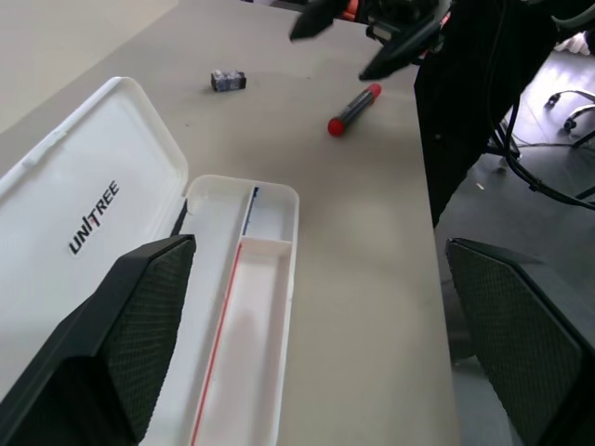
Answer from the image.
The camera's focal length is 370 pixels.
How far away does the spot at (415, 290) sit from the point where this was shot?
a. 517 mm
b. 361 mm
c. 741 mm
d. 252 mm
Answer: d
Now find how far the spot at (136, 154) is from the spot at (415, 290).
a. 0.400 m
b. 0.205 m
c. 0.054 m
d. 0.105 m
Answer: b
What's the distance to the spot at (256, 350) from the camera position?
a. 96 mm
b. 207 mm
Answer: b
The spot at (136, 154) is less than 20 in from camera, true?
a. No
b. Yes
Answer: b
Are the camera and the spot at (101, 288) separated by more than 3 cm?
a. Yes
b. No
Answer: a
